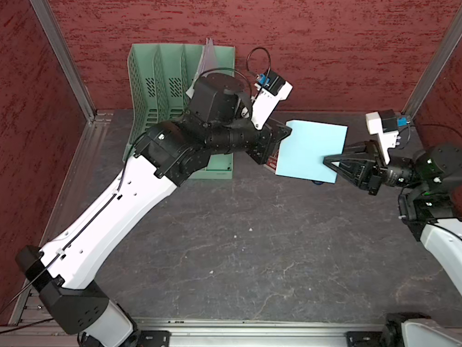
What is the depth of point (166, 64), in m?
1.103
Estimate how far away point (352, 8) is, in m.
0.954
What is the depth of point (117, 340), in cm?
62.1
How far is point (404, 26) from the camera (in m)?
1.001
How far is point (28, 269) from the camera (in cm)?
40.9
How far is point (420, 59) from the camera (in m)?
1.092
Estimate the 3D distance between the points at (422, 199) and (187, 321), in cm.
60.6
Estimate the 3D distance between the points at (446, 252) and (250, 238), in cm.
50.7
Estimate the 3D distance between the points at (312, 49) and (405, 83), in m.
0.379
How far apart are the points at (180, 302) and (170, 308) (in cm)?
2.8
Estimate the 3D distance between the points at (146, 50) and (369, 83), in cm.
76.5
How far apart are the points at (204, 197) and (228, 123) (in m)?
0.558
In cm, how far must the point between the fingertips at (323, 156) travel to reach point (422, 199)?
18.3
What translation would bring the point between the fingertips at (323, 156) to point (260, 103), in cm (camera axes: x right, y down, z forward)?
-12.8, -8.9, -9.9
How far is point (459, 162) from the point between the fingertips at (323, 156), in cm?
21.8
